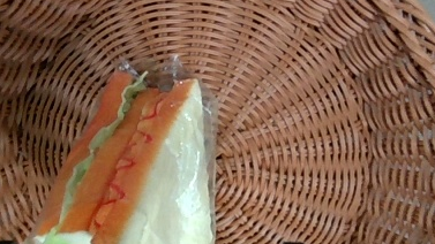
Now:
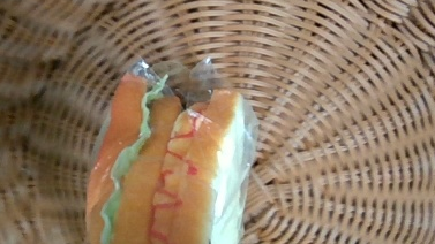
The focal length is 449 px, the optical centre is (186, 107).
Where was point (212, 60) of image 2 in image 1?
[170, 59]
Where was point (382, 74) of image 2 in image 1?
[306, 68]
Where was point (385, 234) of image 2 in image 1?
[313, 197]
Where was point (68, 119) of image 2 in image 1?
[55, 109]
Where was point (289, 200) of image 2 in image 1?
[234, 171]
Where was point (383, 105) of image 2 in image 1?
[307, 93]
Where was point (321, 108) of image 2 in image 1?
[257, 96]
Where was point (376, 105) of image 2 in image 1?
[301, 93]
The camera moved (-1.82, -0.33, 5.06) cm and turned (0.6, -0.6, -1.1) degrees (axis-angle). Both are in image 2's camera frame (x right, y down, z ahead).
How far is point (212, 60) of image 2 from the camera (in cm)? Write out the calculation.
Match in image 1: (170, 59)
Lens distortion: small
With the camera's turn undone = (170, 59) rotated by (-0.6, 0.6, 1.1) degrees = (176, 64)
Shift in x = 176 - 212 = -36 px
Pixels from centre = 176 - 186 = -10 px
Depth = (focal length · move right - pixels from centre · move ahead) / shift = (449 · (-1.82) - (-10) · 5.06) / (-36) = (-817.18 - (-50.6)) / (-36) = -766.58 / (-36) = 21.3 cm
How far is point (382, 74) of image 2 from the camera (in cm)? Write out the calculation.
Match in image 1: (306, 68)
Lens distortion: small
With the camera's turn undone = (306, 68) rotated by (-0.6, 0.6, 1.1) degrees = (312, 75)
Shift in x = 312 - 382 = -70 px
Pixels from centre = 312 - 186 = 126 px
Depth = (focal length · move right - pixels from centre · move ahead) / shift = (449 · (-1.82) - 126 · 5.06) / (-70) = (-817.18 - 637.56) / (-70) = -1454.74 / (-70) = 20.8 cm
